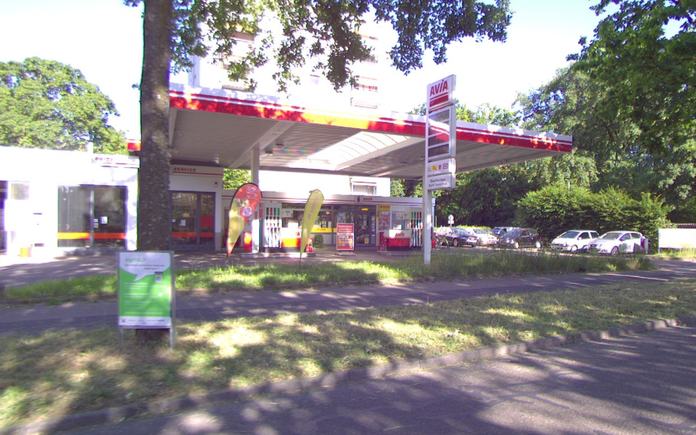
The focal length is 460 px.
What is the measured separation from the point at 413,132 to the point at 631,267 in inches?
381

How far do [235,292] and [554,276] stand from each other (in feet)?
32.2

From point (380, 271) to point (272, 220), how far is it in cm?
869

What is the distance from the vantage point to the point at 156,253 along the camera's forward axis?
5.59 m

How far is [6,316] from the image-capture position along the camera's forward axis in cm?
804

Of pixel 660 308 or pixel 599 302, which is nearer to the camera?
pixel 660 308

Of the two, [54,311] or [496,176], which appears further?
[496,176]

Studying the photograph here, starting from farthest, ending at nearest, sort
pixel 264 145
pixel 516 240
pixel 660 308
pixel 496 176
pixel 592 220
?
pixel 496 176, pixel 592 220, pixel 264 145, pixel 516 240, pixel 660 308

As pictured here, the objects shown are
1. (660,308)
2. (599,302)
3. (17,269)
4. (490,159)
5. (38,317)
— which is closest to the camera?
(38,317)

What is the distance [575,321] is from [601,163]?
1699 inches

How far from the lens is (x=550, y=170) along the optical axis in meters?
47.0

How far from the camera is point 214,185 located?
25.3 m

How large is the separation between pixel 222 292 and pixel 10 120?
35.4 meters

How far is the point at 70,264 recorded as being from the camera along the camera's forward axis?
15.7 meters

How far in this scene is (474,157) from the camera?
2419cm

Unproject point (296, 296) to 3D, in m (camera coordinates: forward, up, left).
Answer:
(10.34, -1.69, 1.13)

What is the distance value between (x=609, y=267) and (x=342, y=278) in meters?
10.9

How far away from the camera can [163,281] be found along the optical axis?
18.3ft

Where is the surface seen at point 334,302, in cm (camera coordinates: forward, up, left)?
(961, -172, 27)

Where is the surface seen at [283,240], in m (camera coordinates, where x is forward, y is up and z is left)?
(21.05, -1.01, 2.89)

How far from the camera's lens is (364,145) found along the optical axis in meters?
24.0

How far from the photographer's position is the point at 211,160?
2631cm

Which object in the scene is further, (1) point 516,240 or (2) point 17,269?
(1) point 516,240
